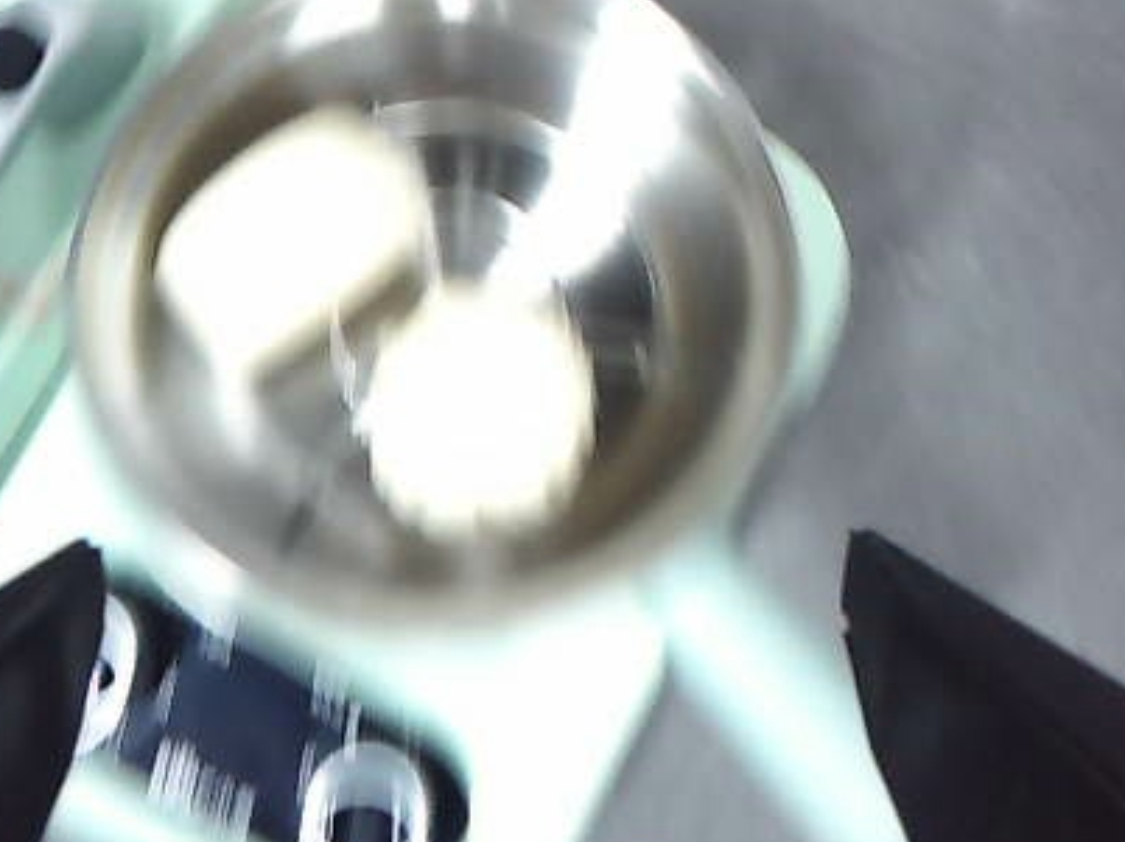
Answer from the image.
the squarish cream bun located at 286,239 size along longest axis: 6.2 centimeters
range to the rounder pale bun located at 477,407: 28.6 centimeters
the squarish cream bun located at 286,239 aperture needed: 4.3 centimeters
real distance the rounder pale bun located at 477,407 to the squarish cream bun located at 286,239: 5.7 centimeters
the squarish cream bun located at 286,239 distance from lens: 28.0 centimeters
